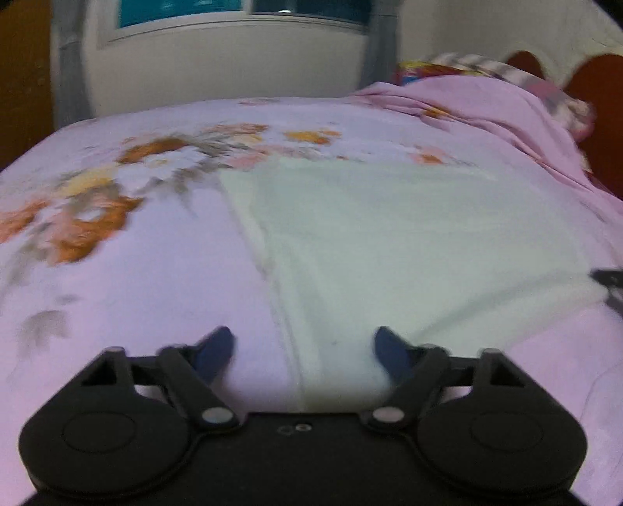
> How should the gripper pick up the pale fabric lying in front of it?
Pinch it gently by an edge or corner and lift slowly so it doesn't drag the cover beneath.
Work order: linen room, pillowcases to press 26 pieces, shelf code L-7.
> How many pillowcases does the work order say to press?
26 pieces
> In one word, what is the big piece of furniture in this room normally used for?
Sleeping
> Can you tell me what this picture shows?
A black two-jawed gripper faces a pale cloth spread on a bed with a pink floral cover, with a window and grey curtains behind.
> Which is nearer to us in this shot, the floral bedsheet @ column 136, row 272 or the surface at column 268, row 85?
The floral bedsheet @ column 136, row 272
